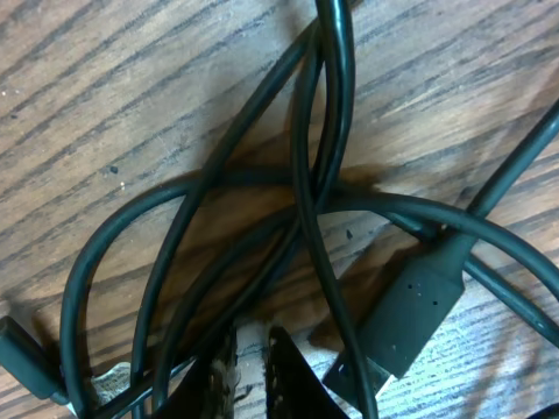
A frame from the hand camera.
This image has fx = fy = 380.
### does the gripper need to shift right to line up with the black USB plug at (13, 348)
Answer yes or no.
No

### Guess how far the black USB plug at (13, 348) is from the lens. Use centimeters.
About 9.4cm from the camera.

